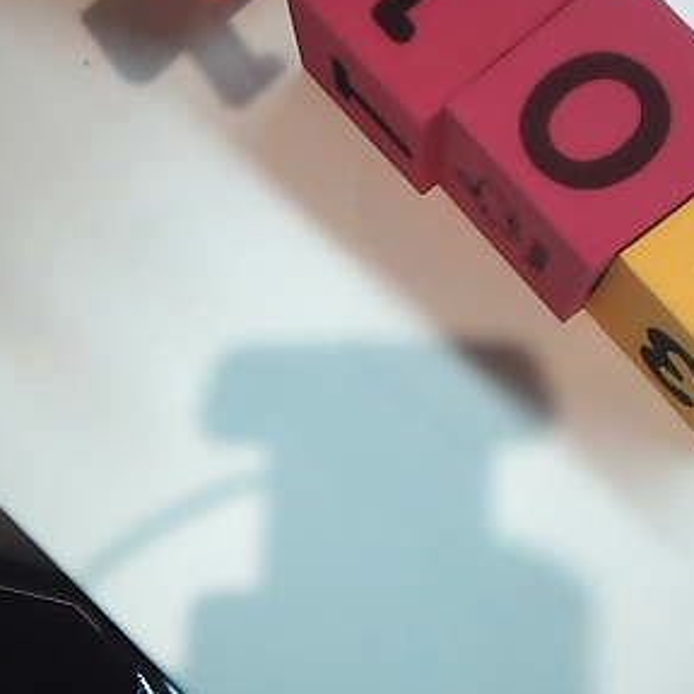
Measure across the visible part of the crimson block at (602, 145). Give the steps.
Real span: about 4.9 cm
Edge pixels: (514, 48), (665, 214)
Span in pixels = sqrt((665 - 514)^2 + (214 - 48)^2) = 224 px
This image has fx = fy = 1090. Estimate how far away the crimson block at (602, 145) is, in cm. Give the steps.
Depth = focal length * real span / span in pixels = 1090 * 4.9 / 224 = 23.8 cm
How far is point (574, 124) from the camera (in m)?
0.237
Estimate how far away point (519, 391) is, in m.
0.284
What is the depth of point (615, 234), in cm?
23.3
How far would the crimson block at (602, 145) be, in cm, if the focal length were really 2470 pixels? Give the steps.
Depth = focal length * real span / span in pixels = 2470 * 4.9 / 224 = 54.0 cm
